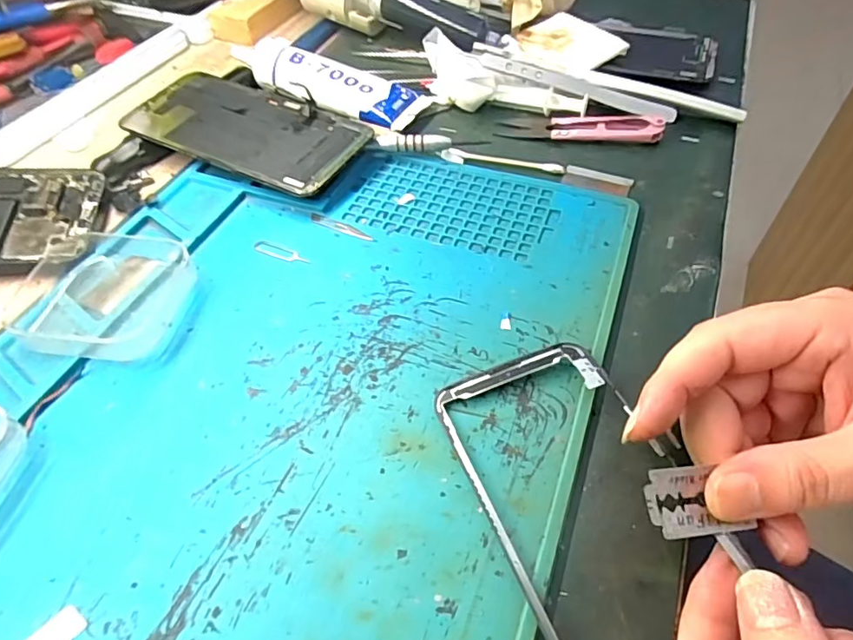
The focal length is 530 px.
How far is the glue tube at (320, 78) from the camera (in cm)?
34.1
